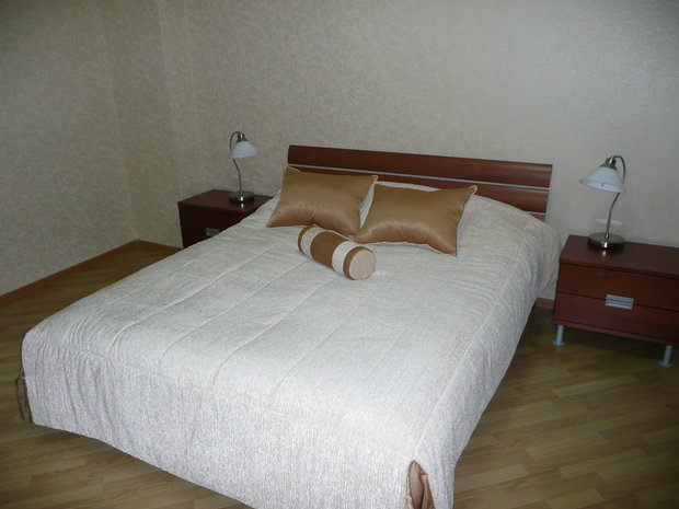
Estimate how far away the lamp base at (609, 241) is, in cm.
297.7
